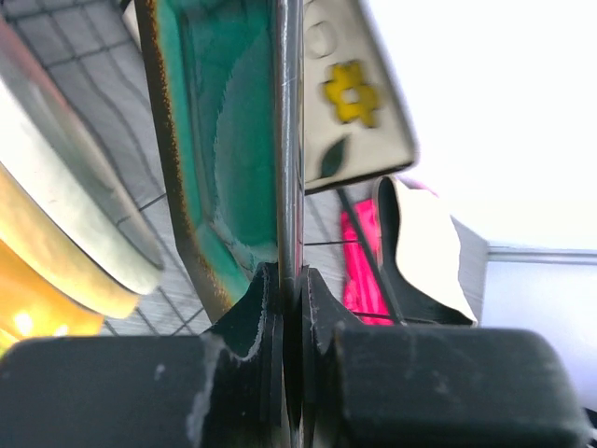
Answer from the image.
How far is the green-faced plate seen at x=210, y=140 from the point at x=313, y=273? Tell me briefly.
Best guess: 85 mm.

Need depth of the green-faced plate seen at x=210, y=140 from the camera. Answer in a sentence.
It's about 172 mm away.

depth check: the point at x=391, y=135 beyond the point at x=419, y=279? Reply YES or NO.
NO.

